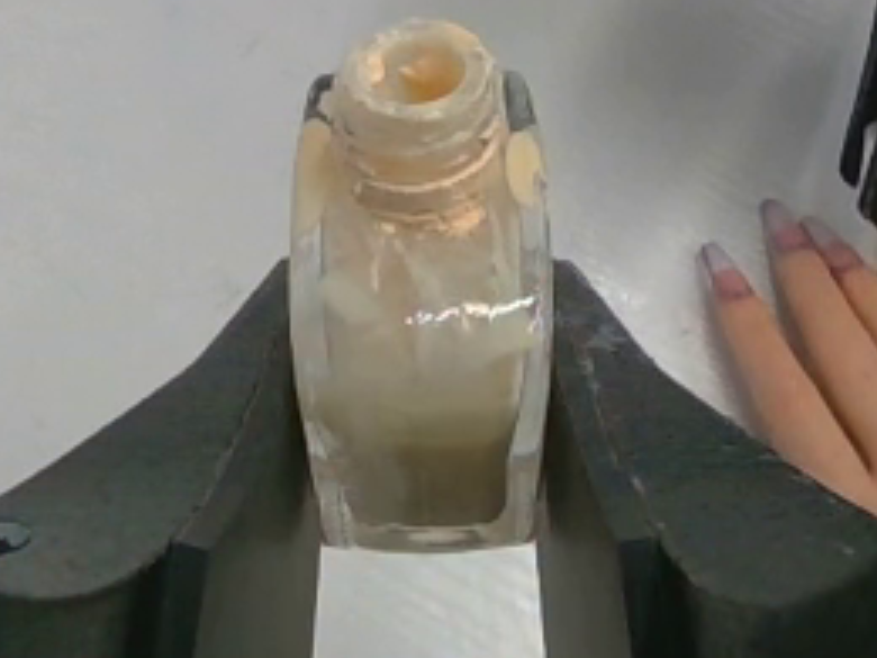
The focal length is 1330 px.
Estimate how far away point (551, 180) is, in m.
0.411
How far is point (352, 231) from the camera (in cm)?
10.6
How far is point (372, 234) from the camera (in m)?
0.106
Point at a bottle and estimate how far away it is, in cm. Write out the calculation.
Pixel: (419, 248)
Edge pixels: (421, 21), (421, 548)
Size in the image = 548 - 21 = 527 px
Real size ~ 4.6 cm
Depth = focal length * real size / size in the image = 1330 * 4.6 / 527 = 11.6 cm
